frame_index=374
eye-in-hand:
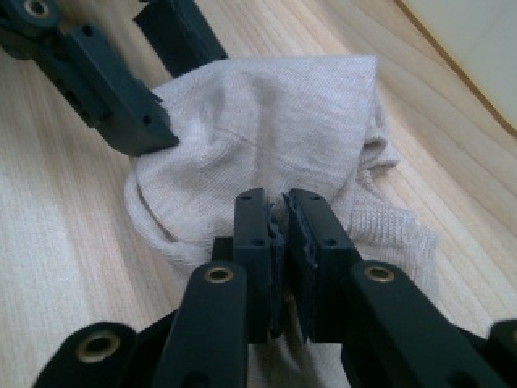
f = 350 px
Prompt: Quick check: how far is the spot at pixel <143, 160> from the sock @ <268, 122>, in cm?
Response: Around 3.8 cm

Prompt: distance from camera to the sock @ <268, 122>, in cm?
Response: Around 9.0 cm

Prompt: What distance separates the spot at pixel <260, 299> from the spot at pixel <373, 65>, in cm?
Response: Around 6.8 cm

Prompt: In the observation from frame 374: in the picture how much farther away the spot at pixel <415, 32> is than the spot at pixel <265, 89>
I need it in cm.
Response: Around 8.6 cm

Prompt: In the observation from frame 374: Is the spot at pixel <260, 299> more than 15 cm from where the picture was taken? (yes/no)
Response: No

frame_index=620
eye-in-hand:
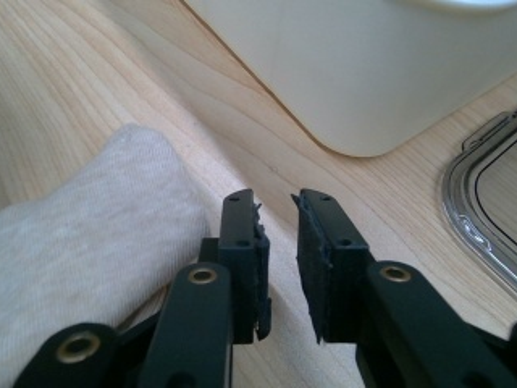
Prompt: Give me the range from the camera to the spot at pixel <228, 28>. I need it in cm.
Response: Around 16.8 cm

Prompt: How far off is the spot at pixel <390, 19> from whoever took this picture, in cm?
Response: Around 9.6 cm

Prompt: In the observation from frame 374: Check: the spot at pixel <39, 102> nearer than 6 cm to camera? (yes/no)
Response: No

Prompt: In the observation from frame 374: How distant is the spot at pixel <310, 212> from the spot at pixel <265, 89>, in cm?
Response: Around 3.4 cm

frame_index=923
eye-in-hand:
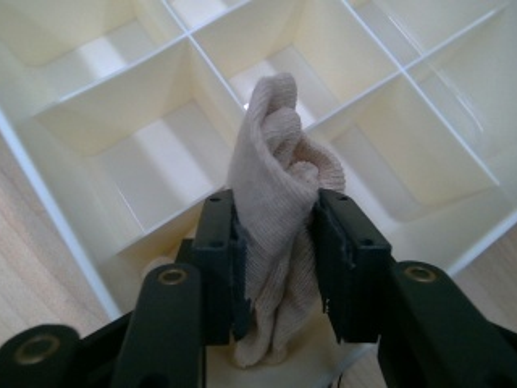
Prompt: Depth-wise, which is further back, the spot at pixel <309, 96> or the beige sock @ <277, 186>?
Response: The spot at pixel <309, 96>

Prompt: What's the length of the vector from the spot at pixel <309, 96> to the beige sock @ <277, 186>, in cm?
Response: Around 11.4 cm

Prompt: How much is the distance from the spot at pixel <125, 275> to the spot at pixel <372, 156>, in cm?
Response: Around 13.1 cm

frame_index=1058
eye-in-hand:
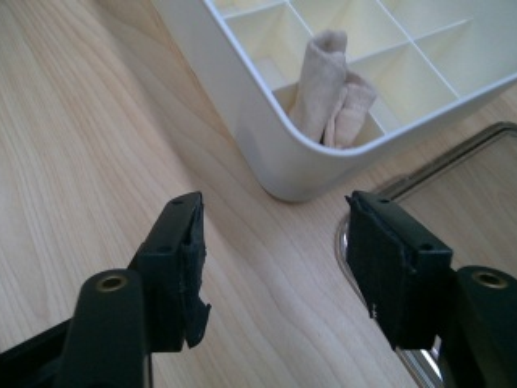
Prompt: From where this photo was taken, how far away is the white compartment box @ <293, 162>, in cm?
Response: Around 17.1 cm

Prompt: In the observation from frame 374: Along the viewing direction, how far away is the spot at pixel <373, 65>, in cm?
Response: Around 9.5 cm

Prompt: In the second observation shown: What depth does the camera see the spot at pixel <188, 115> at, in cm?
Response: Around 15.9 cm

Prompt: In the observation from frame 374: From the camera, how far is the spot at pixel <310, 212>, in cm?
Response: Around 8.1 cm

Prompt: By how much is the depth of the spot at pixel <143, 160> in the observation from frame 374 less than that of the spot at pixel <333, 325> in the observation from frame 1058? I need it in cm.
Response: 10.1 cm

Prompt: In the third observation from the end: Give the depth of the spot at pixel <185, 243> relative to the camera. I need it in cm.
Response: Around 8.9 cm

